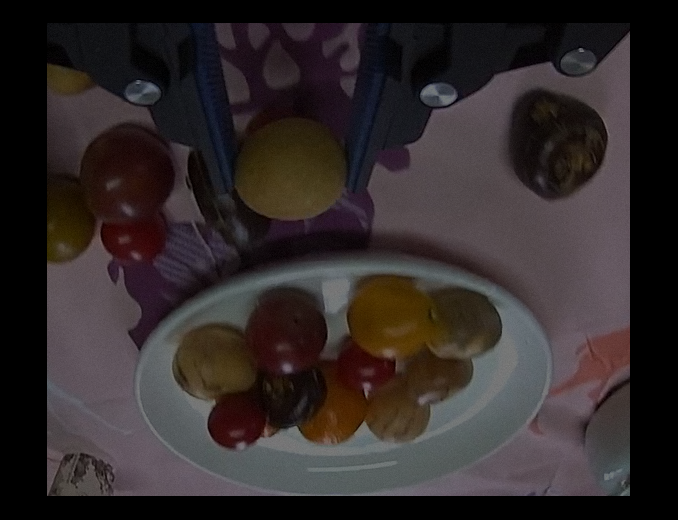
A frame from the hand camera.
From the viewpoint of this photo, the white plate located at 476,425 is 314mm away.
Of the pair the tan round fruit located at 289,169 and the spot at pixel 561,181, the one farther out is the spot at pixel 561,181.
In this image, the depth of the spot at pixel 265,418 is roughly 237mm.
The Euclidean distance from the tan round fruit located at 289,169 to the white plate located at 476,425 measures 272mm.
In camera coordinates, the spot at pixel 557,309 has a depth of 257mm.
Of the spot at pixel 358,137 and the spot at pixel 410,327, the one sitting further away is the spot at pixel 410,327.
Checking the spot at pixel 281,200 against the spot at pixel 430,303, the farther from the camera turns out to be the spot at pixel 430,303.
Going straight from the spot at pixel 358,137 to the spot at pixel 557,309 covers 207mm.
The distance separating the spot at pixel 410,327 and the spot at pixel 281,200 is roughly 112mm.
